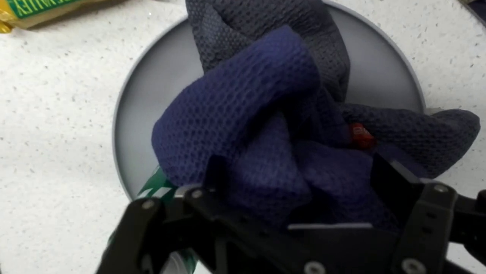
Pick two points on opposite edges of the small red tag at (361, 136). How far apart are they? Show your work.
Real span ~ 1.8 cm
Edges: (350, 136), (373, 136)
Span in the image = 373 - 350 = 23 px
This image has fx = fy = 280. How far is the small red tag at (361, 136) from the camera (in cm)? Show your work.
Depth = focal length * real span / span in the image = 280 * 1.8 / 23 = 21.9 cm
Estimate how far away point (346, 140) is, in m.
0.202
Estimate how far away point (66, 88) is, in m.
0.232
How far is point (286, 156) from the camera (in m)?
0.130
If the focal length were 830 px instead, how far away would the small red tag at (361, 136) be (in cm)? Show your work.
Depth = focal length * real span / span in the image = 830 * 1.8 / 23 = 65.0 cm
